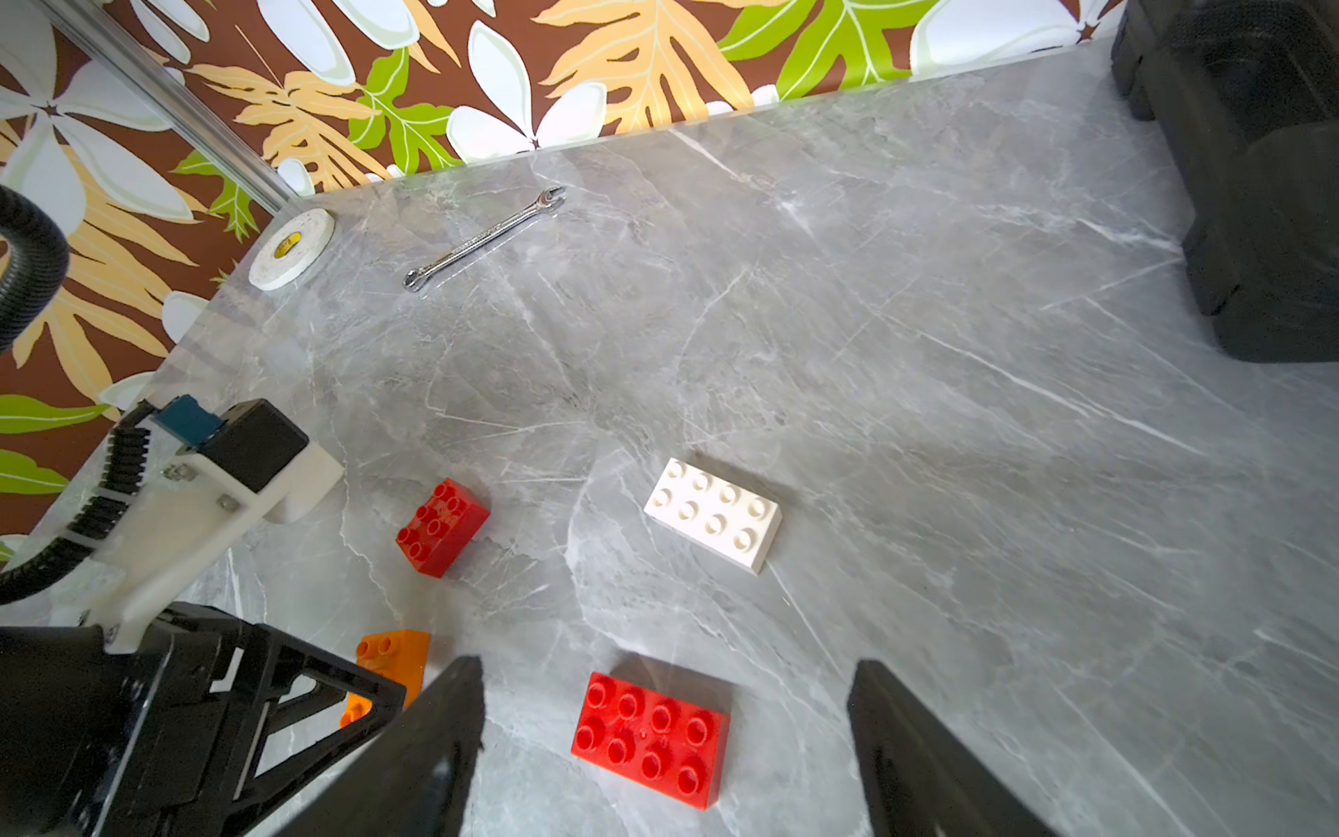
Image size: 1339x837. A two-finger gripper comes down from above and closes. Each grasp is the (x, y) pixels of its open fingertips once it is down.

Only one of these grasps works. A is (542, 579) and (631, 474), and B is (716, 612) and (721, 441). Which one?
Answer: B

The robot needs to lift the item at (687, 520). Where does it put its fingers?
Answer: [[691, 568], [736, 472]]

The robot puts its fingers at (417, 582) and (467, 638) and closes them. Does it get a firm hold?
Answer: No

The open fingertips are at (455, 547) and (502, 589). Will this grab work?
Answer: No

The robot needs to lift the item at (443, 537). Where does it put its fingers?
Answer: [[404, 584], [492, 476]]

